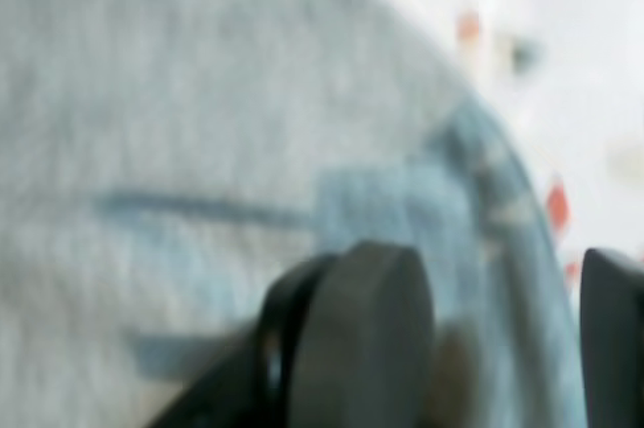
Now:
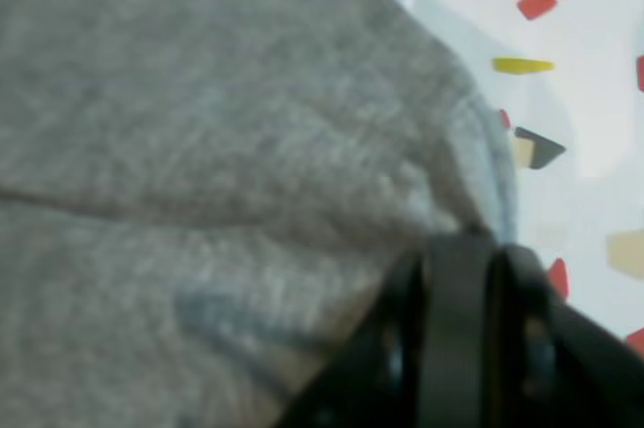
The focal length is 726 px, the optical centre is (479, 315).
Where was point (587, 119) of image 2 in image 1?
[570, 11]
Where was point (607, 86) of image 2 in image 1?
out of view
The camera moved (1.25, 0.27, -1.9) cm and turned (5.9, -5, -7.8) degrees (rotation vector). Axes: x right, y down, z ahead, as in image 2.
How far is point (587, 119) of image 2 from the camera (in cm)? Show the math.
Same point in image 1: (570, 11)
Lens distortion: small
Without the rotation = (570, 11) rotated by (-5.9, 5, 7.8) degrees = (666, 110)
Shift in x = 666 - 587 = 79 px
Pixels from centre = 666 - 479 = 187 px
Depth = (focal length * move right - pixels from centre * move ahead) / shift = (726 * 1.25 - 187 * (-1.9)) / 79 = (907.5 - (-355.3)) / 79 = 1262.8 / 79 = 16.0 cm
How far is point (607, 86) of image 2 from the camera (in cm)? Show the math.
Same point in image 1: out of view, so can't triangulate
Depth by eye ≈ 16.4 cm
